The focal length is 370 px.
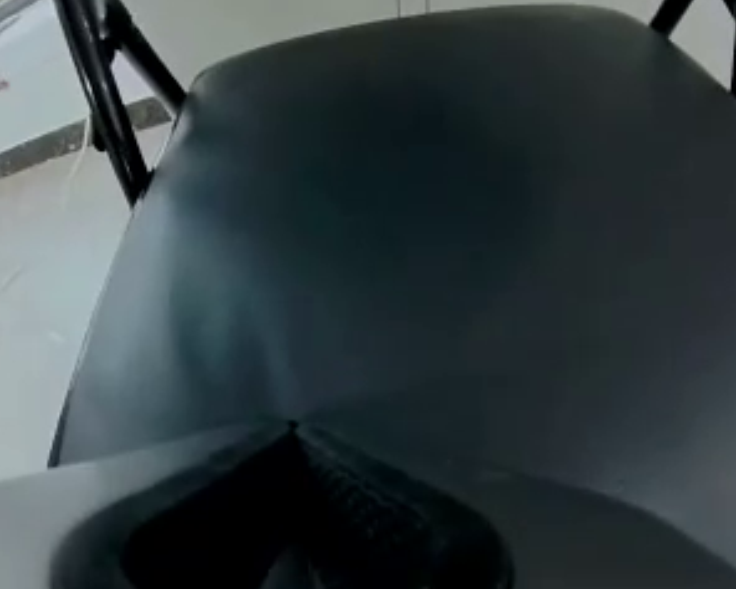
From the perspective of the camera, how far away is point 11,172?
0.798 m

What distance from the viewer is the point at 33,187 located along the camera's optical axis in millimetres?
772

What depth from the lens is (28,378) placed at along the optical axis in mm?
556

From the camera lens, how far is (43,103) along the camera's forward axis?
2.215 feet

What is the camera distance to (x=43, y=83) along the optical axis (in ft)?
2.071

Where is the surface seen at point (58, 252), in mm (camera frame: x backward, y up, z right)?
(-679, 80, -703)

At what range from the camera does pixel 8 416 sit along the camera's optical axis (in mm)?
527

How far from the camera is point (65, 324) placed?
0.605 meters

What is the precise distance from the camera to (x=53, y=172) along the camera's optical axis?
31.14 inches
